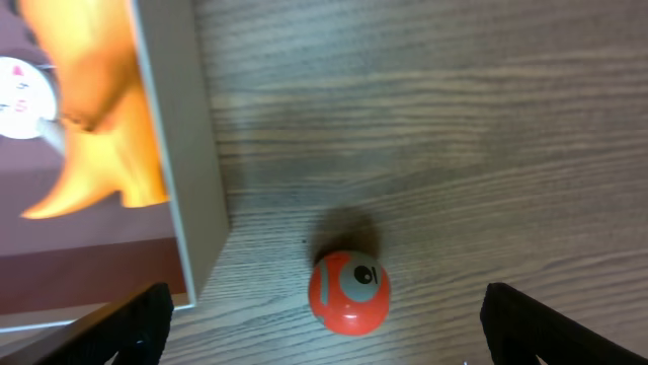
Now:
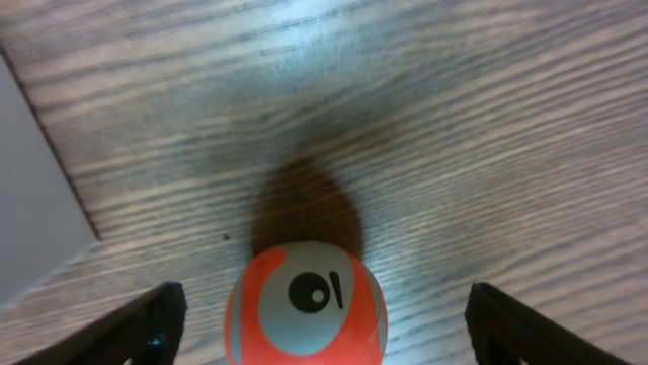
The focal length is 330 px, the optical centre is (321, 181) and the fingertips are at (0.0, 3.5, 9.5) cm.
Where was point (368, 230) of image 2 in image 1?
[381, 249]
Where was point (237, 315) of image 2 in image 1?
[325, 281]
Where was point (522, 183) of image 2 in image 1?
[466, 236]
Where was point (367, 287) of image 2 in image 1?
[385, 276]
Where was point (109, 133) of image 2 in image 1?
[254, 175]
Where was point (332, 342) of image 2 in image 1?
[372, 297]
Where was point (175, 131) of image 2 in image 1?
[291, 180]
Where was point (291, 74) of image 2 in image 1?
[361, 162]
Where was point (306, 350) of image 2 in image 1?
[361, 299]
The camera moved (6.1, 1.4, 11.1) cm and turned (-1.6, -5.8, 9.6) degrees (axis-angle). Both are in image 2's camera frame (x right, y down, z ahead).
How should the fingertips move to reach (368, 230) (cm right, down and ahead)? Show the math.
In image 1: (381, 249)
Lens distortion: small
With the camera's turn undone = (381, 249) rotated by (1.6, 5.8, -9.6) degrees = (426, 227)
Shift in x = 426 - 368 = 58 px
Pixels from centre = 426 - 321 = 105 px
Depth = (focal length × move right - pixels from centre × move ahead) / shift = (330 × 6.1 - 105 × 11.1) / 58 = (2013 - 1165.5) / 58 = 847.5 / 58 = 14.6 cm
Right of the camera = (x - centre x) × depth / focal length = (368 - 321) × 14.6 / 330 = 2.1 cm
Down from the camera = (y - centre y) × depth / focal length = (230 - 181) × 14.6 / 330 = 2.2 cm
Offset = (right, down, depth) - fingertips = (2.1, 2.2, 14.6) - (0.0, 3.5, 9.5) = (2.1, -1.3, 5.1) cm
Between the fingers? no
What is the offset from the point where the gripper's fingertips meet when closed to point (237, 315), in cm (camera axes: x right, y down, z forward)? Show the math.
In image 1: (325, 281)
Lens distortion: small
With the camera's turn undone = (325, 281) rotated by (1.6, 5.8, -9.6) degrees = (374, 267)
Shift in x = 374 - 237 = 137 px
Pixels from centre = 374 - 321 = 53 px
Depth = (focal length × move right - pixels from centre × move ahead) / shift = (330 × 6.1 - 53 × 11.1) / 137 = (2013 - 588.3) / 137 = 1424.7 / 137 = 10.4 cm
Right of the camera = (x - centre x) × depth / focal length = (237 - 321) × 10.4 / 330 = -2.6 cm
Down from the camera = (y - centre y) × depth / focal length = (315 - 181) × 10.4 / 330 = 4.2 cm
Offset = (right, down, depth) - fingertips = (-2.6, 4.2, 10.4) - (0.0, 3.5, 9.5) = (-2.6, 0.7, 0.9) cm
Between the fingers? maybe
